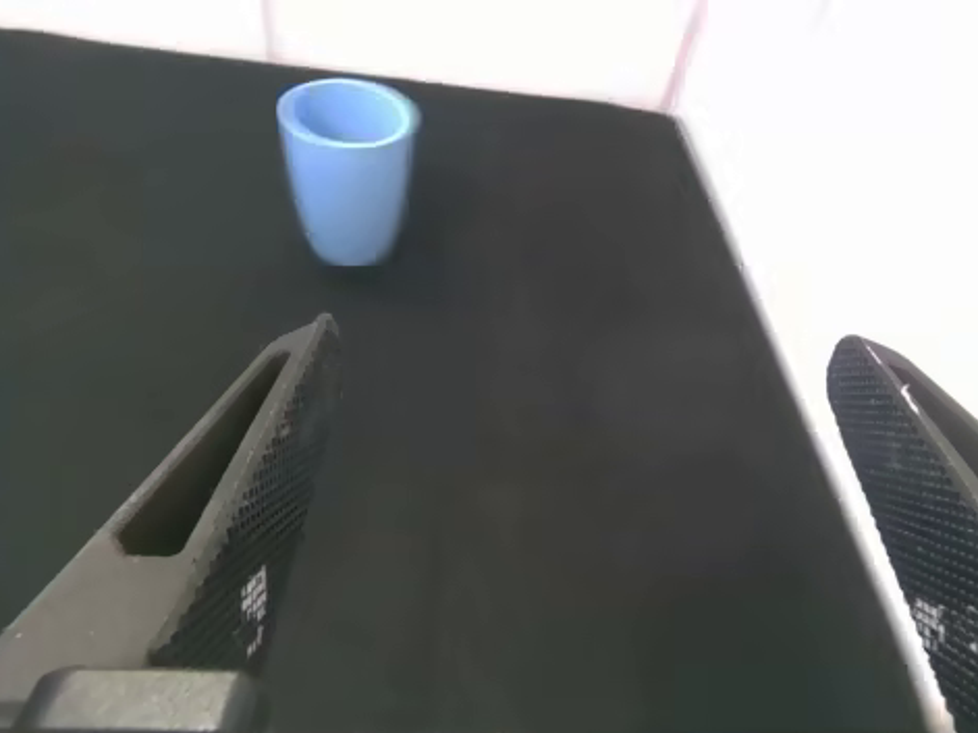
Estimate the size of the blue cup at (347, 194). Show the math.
Physical size ≈ 11.8 cm
Edge pixels: (347, 79), (347, 264)
Apparent size = 264 - 79 = 185 px
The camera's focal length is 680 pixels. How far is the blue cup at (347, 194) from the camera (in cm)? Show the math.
Distance from the camera = focal length × physical size / apparent size = 680 × 11.8 / 185 = 43.4 cm
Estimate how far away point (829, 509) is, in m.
0.405
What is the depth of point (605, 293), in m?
0.499
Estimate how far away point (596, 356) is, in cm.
45.5
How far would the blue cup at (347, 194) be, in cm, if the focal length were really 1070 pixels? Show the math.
Distance from the camera = focal length × physical size / apparent size = 1070 × 11.8 / 185 = 68.2 cm
